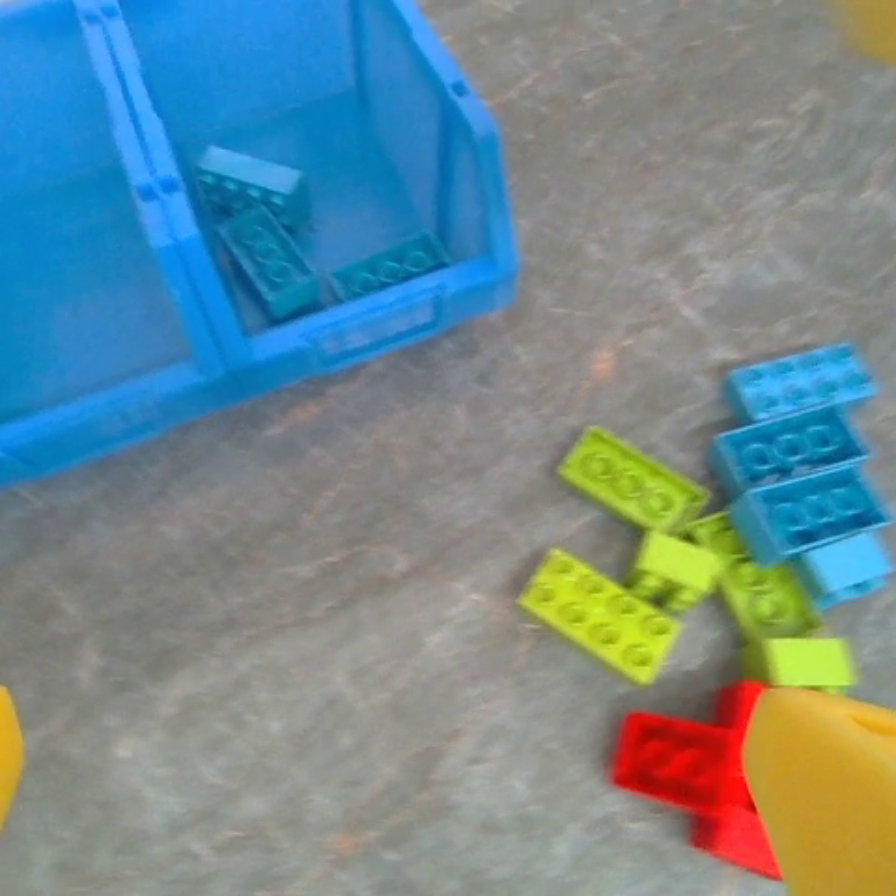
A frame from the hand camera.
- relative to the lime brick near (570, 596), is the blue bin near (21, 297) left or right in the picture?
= left
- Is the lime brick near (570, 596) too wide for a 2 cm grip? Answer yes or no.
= Yes
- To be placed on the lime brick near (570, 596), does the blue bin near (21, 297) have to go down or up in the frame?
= down
